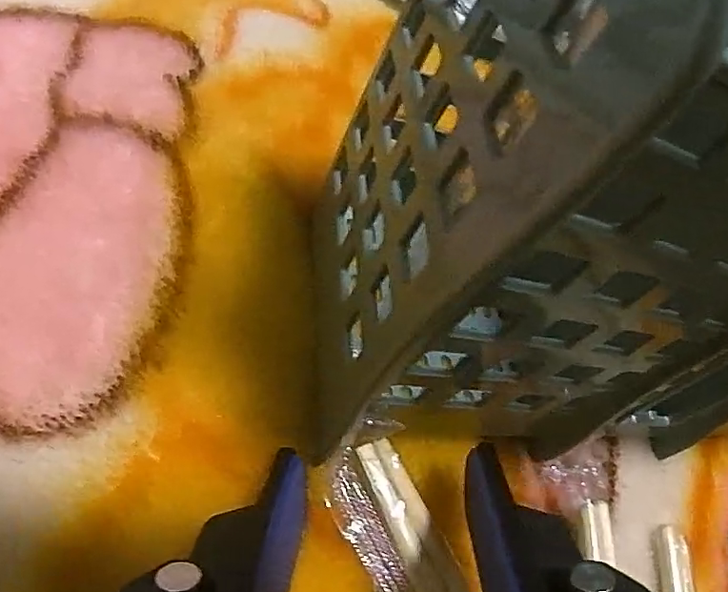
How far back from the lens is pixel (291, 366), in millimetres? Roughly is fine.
127
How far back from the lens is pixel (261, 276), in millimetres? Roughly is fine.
136
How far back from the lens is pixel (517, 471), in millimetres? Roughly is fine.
135
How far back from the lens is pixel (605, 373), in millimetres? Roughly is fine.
104
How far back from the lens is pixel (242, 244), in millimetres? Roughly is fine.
138
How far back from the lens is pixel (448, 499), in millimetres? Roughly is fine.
125
